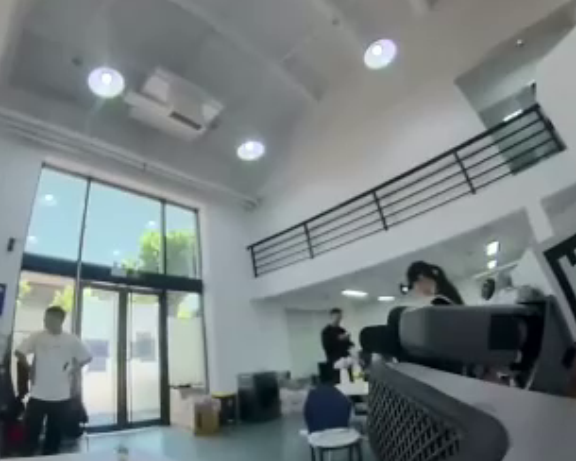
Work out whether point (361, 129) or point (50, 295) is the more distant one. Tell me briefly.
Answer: That's point (361, 129).
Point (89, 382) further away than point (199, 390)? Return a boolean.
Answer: False
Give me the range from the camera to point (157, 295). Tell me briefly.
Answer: 5.02m or so.
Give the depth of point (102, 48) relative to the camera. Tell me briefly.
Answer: It's about 3.57m away.
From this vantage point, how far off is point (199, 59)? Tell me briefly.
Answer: 4.53m or so.
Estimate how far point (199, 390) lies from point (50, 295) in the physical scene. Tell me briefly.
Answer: 3.09m or so.
